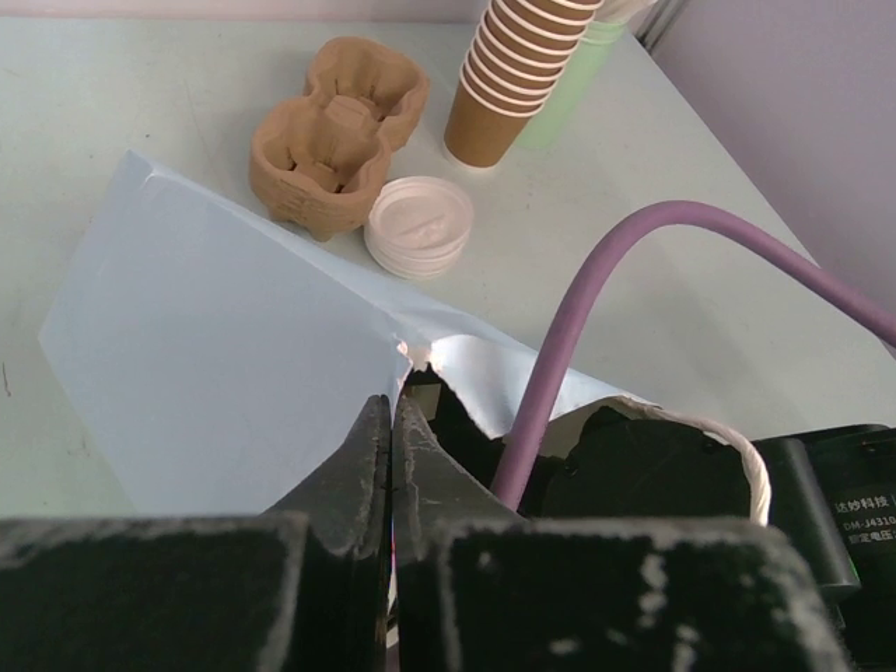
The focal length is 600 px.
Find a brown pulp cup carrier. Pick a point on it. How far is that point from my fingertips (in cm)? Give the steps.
Where the fingertips would meet: at (393, 410), depth ≈ 14.9 cm
Brown pulp cup carrier: at (328, 136), depth ≈ 52.0 cm
Ahead = object depth - fingertip depth = 52.0 - 14.9 = 37.1 cm
Right of the fingertips ≈ -6.0 cm
Down from the fingertips ≈ -19.3 cm
Straight-line distance = √(ahead² + right² + down²) = √(37.1² + (-6.0)² + (-19.3)²) = 42.2 cm
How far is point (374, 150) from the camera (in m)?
0.514
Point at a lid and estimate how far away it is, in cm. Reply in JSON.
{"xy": [423, 210], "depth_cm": 54.3}
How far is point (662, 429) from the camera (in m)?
0.160
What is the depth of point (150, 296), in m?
0.256
